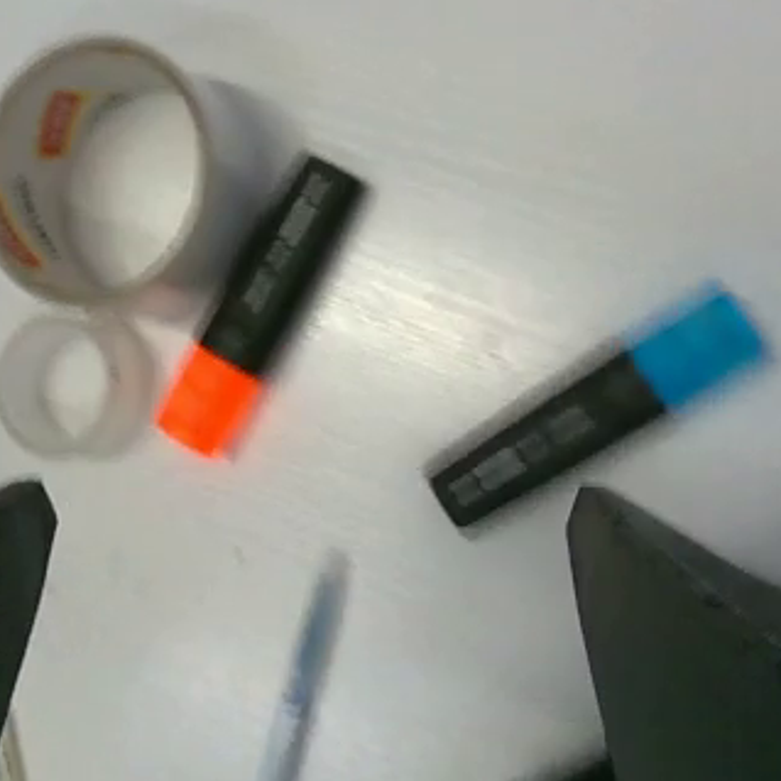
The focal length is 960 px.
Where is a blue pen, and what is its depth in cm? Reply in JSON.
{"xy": [290, 745], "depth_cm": 32.7}
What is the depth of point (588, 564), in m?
0.14
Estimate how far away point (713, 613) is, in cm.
9.2
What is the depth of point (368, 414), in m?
0.32
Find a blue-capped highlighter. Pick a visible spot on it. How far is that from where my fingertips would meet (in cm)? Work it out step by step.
Where the fingertips would meet: pixel (304, 506), depth: about 14.9 cm
Blue-capped highlighter: pixel (593, 407), depth: about 28.3 cm
Ahead = object depth - fingertip depth = 28.3 - 14.9 = 13.4 cm
Right of the fingertips: about 8.0 cm
Down from the fingertips: about -1.2 cm
Total distance = sqrt(ahead^2 + right^2 + down^2) = sqrt(13.4^2 + 8.0^2 + (-1.2)^2) = 15.7 cm
